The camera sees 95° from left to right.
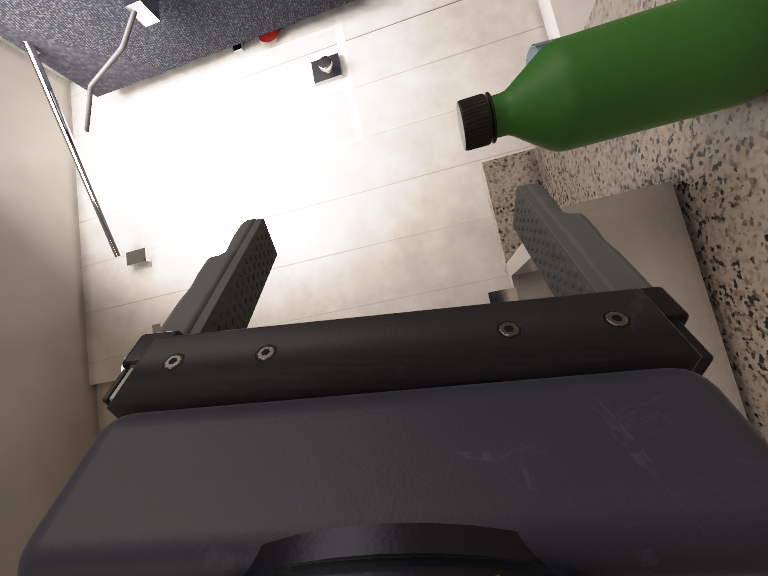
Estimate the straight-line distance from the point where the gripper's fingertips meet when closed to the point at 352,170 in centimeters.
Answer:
132.8

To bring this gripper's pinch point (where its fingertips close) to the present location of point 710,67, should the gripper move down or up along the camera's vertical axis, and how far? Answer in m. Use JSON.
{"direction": "up", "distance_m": 0.095}

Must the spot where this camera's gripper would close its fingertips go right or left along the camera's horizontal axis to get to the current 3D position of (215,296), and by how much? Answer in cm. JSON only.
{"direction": "left", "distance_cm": 5.8}

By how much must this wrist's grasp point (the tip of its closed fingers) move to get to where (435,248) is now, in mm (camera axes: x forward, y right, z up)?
(1146, 188, 116)

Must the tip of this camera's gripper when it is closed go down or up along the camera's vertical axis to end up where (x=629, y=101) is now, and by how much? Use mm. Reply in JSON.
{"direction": "up", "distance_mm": 81}

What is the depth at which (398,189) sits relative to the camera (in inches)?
53.55

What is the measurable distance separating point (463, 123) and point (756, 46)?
15.9cm

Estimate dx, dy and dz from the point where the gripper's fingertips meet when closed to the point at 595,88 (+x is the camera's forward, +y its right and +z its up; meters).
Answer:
(0.047, 0.122, 0.087)

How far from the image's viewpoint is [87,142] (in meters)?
1.71

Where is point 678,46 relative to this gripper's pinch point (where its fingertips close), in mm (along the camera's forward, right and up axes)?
(37, 162, 105)

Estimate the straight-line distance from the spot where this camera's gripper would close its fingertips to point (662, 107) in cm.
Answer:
19.3

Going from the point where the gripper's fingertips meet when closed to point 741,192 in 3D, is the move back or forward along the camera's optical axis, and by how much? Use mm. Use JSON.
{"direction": "forward", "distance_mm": 89}

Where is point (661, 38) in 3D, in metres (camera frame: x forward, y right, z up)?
(0.199, 0.156, 0.141)

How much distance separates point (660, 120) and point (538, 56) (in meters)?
0.09

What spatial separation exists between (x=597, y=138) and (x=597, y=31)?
0.198ft

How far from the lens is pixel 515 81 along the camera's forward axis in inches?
9.26

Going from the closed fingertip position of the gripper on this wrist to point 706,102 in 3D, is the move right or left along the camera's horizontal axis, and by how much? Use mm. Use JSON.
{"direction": "right", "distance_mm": 194}

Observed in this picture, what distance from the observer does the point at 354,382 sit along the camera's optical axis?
0.07 metres

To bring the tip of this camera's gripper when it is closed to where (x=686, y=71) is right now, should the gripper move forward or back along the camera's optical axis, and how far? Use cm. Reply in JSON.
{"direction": "forward", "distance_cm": 4.0}

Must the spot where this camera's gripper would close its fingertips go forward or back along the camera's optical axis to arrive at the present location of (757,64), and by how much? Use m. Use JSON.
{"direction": "forward", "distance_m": 0.038}
